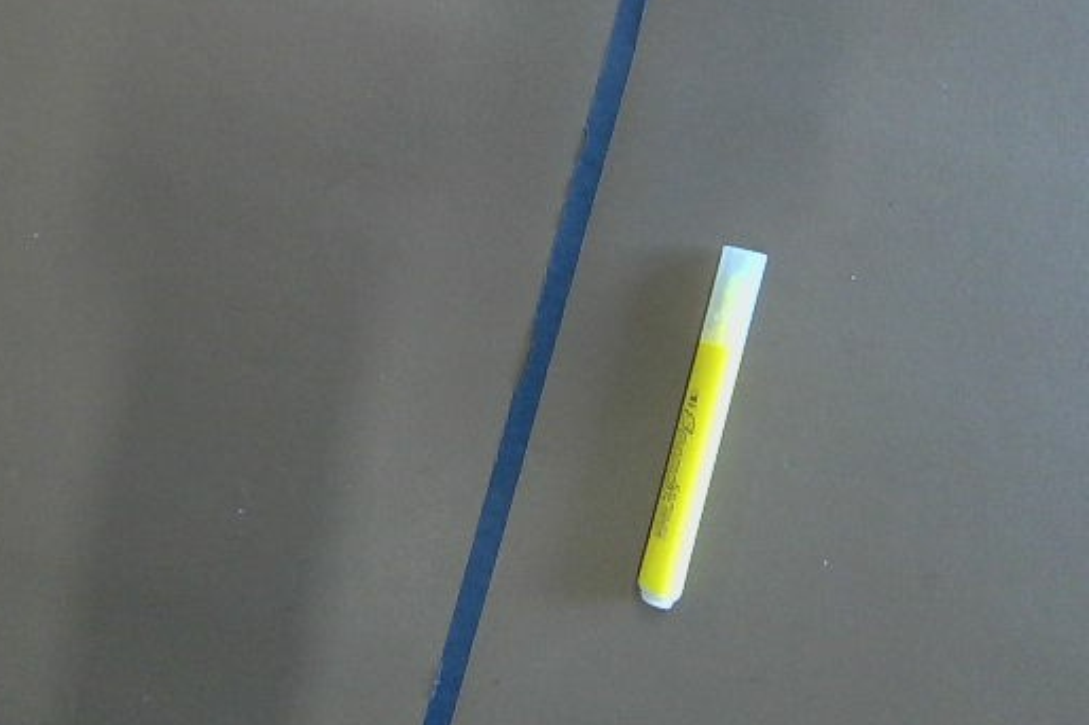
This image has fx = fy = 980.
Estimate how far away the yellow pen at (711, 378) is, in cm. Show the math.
Physical size ≈ 13.2 cm
Endpoints: (654, 605), (744, 250)
Apparent size = √((744 − 654)² + (605 − 250)²) = 366 px
Distance from the camera = focal length × physical size / apparent size = 980 × 13.2 / 366 = 35.3 cm
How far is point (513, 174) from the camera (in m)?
0.364
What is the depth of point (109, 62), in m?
0.373
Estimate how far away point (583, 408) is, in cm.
36.4
